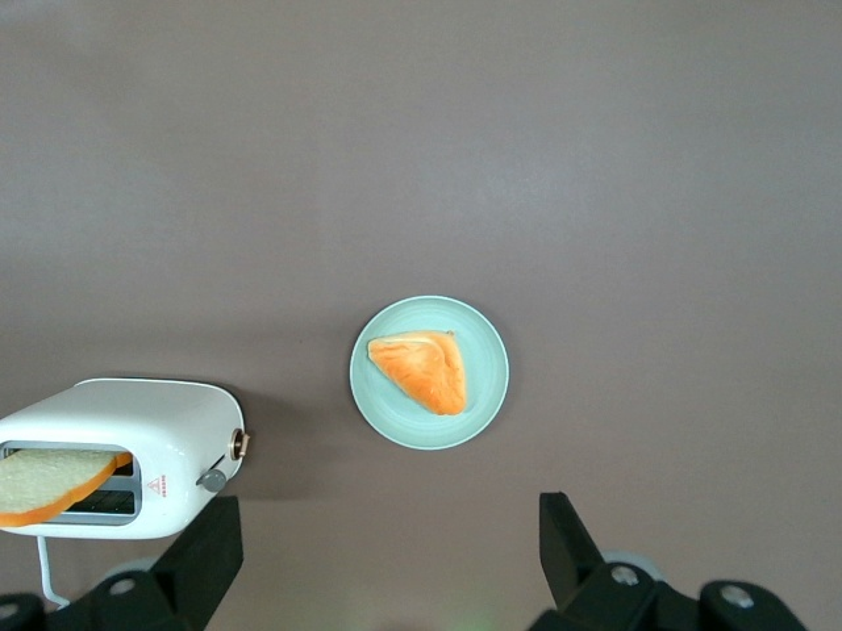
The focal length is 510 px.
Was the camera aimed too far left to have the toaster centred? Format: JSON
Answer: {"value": "no"}
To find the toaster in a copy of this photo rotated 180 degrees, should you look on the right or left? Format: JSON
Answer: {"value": "right"}
